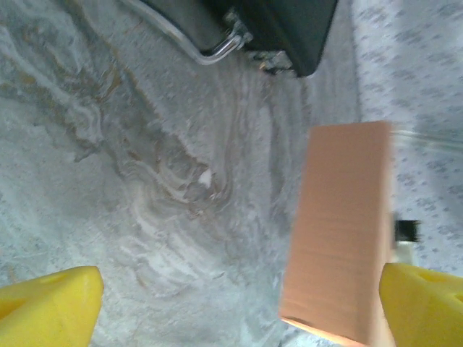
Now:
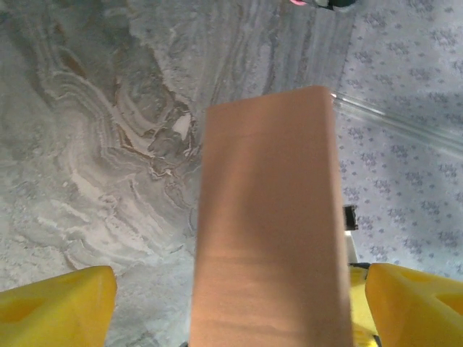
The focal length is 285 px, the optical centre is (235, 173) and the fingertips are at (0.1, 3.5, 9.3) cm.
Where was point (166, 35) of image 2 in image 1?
[185, 125]
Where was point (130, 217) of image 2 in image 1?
[177, 247]
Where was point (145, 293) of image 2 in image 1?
[198, 313]
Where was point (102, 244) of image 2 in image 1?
[159, 267]
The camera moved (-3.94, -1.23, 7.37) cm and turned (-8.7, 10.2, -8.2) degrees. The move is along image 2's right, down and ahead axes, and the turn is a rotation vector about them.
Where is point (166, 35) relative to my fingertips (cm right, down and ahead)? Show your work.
Match in image 1: (185, 125)
Lens distortion: small
Corrected for the turn = (185, 125) rotated by (8.7, -10.2, 8.2) degrees = (139, 64)
Parallax in y = 64 − 35 = 29 px
Pixels from centre = 64 − 173 = -109 px
Depth = (focal length × move down − pixels from centre × move ahead) / parallax = (285 × (-1.23) − (-109) × 7.37) / 29 = (-350.55 − (-803.33)) / 29 = 452.78 / 29 = 15.6 cm
Right of the camera = (x − centre x) × depth / focal length = (166 − 235) × 15.6 / 285 = -3.8 cm
Down from the camera = (y − centre y) × depth / focal length = (35 − 173) × 15.6 / 285 = -7.6 cm
From the fingertips = (right, down, depth) − fingertips = (-3.8, -7.6, 15.6) − (0.1, 3.5, 9.3) = (-3.9, -11.1, 6.3) cm
Between the fingers? no
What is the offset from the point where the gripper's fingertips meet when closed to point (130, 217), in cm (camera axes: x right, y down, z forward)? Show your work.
Match in image 1: (177, 247)
Lens distortion: small
Corrected for the turn = (177, 247) rotated by (8.7, -10.2, 8.2) degrees = (117, 192)
Parallax in y = 192 − 217 = -25 px
Pixels from centre = 192 − 173 = 19 px
Depth = (focal length × move down − pixels from centre × move ahead) / parallax = (285 × (-1.23) − 19 × 7.37) / (-25) = (-350.55 − 140.03) / (-25) = -490.58 / (-25) = 19.6 cm
Right of the camera = (x − centre x) × depth / focal length = (130 − 235) × 19.6 / 285 = -7.2 cm
Down from the camera = (y − centre y) × depth / focal length = (217 − 173) × 19.6 / 285 = 3.0 cm
From the fingertips = (right, down, depth) − fingertips = (-7.2, 3.0, 19.6) − (0.1, 3.5, 9.3) = (-7.3, -0.5, 10.3) cm
Between the fingers? no
